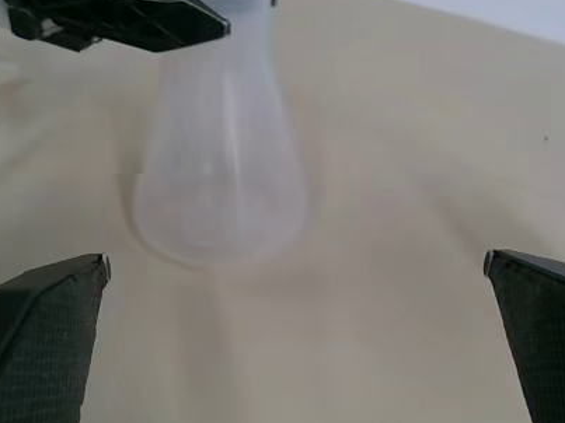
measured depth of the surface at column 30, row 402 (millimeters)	67
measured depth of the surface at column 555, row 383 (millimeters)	78
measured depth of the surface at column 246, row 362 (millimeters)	231
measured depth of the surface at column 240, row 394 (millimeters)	218
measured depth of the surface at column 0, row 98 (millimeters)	384
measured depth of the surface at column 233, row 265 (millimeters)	277
